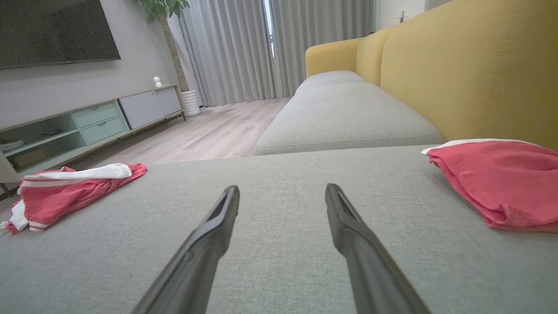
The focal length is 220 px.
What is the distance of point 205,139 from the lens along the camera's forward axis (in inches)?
80.19

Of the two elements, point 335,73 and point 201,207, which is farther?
point 335,73

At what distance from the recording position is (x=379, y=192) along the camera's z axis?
11.11 inches

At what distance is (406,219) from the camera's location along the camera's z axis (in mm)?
235

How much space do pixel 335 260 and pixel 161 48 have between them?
388.9 centimetres

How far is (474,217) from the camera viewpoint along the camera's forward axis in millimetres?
225

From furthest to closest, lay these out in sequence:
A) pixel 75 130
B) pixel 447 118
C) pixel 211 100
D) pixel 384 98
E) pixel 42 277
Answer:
pixel 211 100 → pixel 75 130 → pixel 384 98 → pixel 447 118 → pixel 42 277

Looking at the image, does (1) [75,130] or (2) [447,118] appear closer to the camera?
(2) [447,118]

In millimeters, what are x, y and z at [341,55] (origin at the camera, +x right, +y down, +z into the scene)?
(723, -1382, 2469)

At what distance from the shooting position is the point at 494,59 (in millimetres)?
432

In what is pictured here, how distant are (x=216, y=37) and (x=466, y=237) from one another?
4.150 m

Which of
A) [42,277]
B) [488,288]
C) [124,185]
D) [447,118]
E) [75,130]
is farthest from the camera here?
[75,130]

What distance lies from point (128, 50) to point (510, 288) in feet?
11.570

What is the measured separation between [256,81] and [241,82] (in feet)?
0.895

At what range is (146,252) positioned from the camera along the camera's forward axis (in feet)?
0.830

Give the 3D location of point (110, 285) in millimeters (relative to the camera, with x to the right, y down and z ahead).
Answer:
(-181, 119, 222)

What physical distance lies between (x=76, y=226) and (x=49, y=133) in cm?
220.5

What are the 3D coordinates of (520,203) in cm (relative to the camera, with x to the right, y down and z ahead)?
(24.4, 2.9, 20.5)

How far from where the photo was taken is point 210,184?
375mm

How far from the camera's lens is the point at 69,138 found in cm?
179.9

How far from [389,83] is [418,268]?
1.262m

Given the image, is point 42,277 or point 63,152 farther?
point 63,152

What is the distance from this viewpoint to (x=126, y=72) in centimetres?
252.5
